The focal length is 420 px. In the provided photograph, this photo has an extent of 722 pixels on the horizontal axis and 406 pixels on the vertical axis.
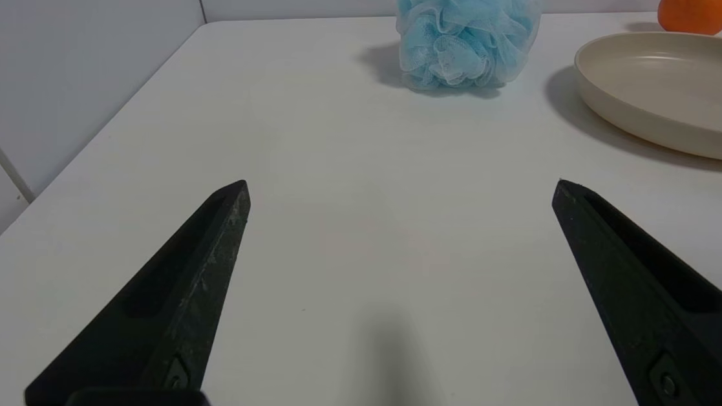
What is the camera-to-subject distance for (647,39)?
15.93 inches

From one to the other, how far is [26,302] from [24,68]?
0.174 metres

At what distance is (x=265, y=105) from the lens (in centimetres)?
38.8

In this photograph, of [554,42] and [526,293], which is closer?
[526,293]

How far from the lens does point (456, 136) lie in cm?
33.4

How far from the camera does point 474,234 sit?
0.835 feet

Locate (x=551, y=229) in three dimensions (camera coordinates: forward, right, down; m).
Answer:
(0.254, 0.116, 0.016)

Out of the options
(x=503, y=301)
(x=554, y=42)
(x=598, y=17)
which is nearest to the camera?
(x=503, y=301)

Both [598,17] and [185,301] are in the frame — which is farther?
[598,17]

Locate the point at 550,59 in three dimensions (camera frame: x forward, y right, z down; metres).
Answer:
(0.435, 0.200, -0.152)

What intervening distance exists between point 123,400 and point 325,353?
0.496ft

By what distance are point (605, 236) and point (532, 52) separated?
417 mm

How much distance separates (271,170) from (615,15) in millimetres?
500

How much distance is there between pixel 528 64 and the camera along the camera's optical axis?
42.8 centimetres

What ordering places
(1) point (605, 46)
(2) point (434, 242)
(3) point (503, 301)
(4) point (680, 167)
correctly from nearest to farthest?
(3) point (503, 301) → (2) point (434, 242) → (4) point (680, 167) → (1) point (605, 46)

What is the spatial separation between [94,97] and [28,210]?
0.402 feet

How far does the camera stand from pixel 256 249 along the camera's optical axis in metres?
0.254

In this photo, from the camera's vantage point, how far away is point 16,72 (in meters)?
0.291

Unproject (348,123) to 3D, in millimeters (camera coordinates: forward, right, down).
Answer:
(357, -11, -68)

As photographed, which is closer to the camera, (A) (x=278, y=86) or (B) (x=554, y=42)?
(A) (x=278, y=86)

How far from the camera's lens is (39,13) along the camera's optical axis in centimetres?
30.9

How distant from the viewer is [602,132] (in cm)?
32.9

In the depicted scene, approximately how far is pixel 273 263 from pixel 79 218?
0.148 metres
